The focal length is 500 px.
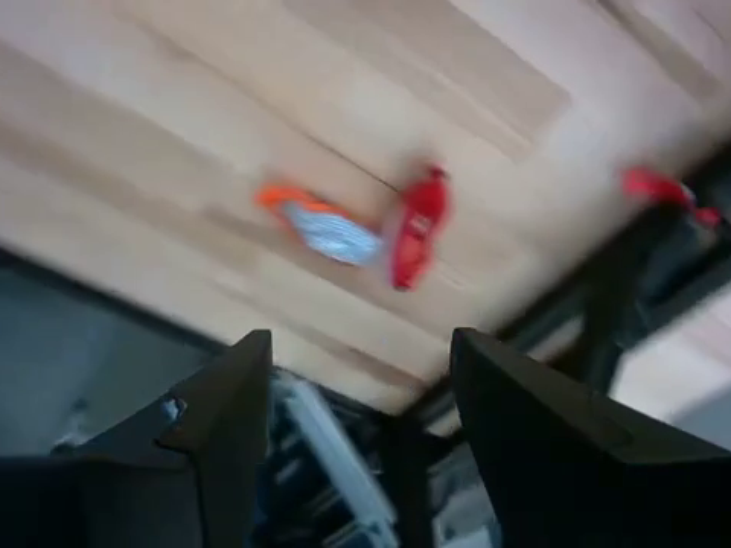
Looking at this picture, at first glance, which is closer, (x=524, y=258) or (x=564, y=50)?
(x=564, y=50)

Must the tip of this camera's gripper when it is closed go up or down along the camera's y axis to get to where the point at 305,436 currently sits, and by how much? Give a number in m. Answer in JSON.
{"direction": "down", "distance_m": 0.112}

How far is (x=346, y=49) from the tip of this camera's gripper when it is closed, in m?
0.187

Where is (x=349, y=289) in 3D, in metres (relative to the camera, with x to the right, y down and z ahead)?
(-0.011, 0.011, 0.341)

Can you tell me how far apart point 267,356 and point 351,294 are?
0.822 ft

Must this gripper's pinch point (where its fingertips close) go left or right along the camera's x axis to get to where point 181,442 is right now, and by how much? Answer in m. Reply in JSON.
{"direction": "left", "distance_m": 0.025}

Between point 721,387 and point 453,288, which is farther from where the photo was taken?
point 721,387

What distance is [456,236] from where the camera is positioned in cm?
31.2

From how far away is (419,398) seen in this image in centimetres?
41.0

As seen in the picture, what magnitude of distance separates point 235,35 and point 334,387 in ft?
0.888

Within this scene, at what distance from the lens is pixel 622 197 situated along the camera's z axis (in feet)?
0.963

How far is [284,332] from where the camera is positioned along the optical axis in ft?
1.206

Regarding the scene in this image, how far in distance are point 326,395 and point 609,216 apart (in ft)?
0.801

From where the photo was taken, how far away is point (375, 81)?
0.833 ft

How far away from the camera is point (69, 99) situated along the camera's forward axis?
259 mm

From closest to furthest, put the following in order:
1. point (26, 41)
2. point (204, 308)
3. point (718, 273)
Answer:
point (26, 41) → point (718, 273) → point (204, 308)

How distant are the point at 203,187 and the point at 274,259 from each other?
66 mm

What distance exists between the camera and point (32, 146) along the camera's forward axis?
27.6 centimetres

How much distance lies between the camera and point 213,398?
71 mm

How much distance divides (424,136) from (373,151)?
28 mm

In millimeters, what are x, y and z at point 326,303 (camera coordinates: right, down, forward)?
(-28, 21, 349)

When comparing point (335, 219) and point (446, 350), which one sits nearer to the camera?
point (335, 219)

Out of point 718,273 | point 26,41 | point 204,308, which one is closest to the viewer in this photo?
point 26,41

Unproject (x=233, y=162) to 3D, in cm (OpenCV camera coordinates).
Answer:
(-7.6, -6.5, 28.2)

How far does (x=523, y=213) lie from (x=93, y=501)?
295mm

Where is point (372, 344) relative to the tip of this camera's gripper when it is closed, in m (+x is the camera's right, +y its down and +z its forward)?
(0.002, 0.035, 0.264)

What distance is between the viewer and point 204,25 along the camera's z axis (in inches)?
9.31
